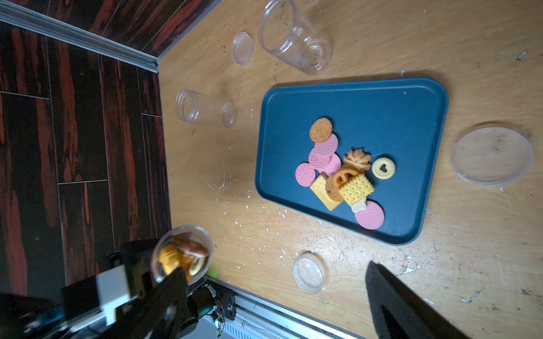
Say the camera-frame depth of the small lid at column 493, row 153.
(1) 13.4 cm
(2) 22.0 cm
(2)
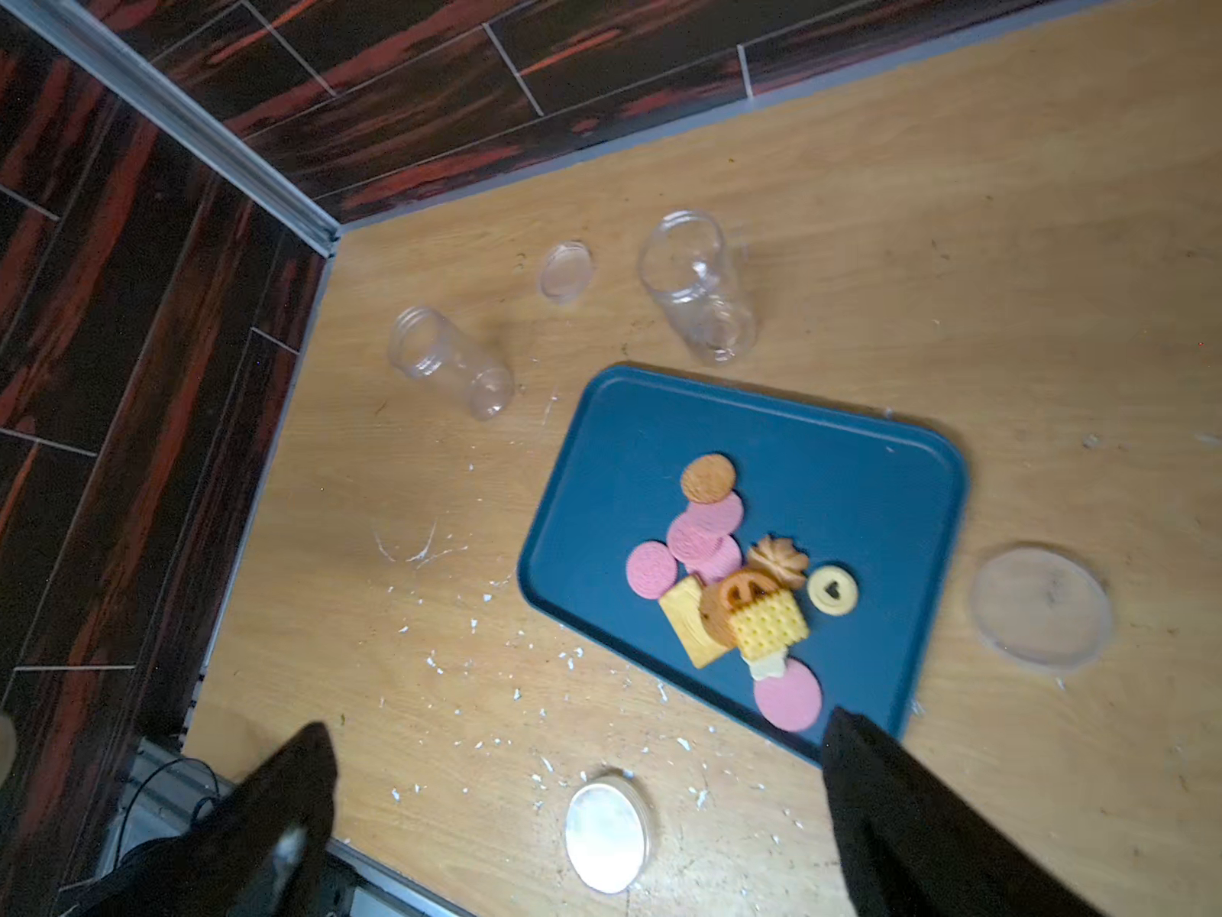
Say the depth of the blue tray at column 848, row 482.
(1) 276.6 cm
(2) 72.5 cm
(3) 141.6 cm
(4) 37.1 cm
(4)
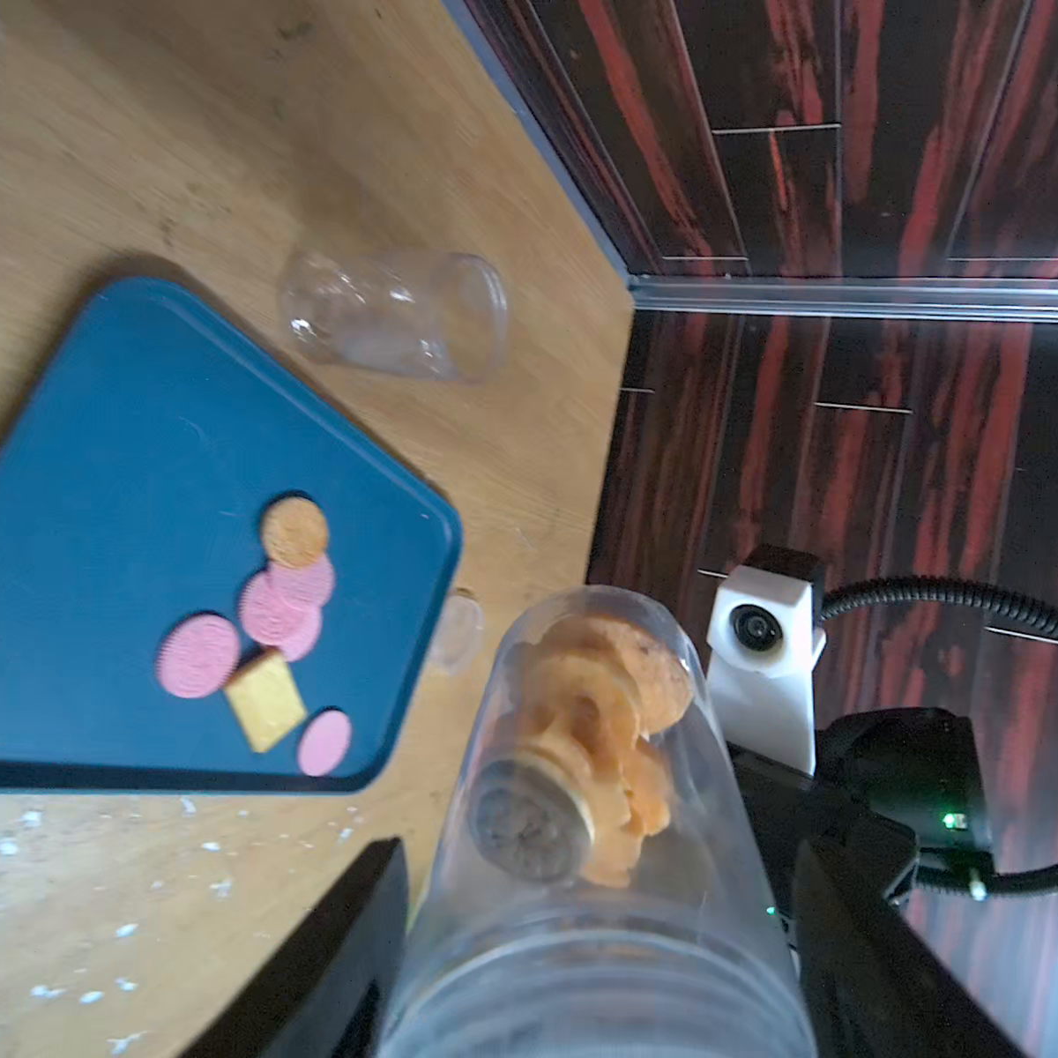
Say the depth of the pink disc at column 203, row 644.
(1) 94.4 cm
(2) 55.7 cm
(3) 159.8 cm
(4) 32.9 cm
(4)
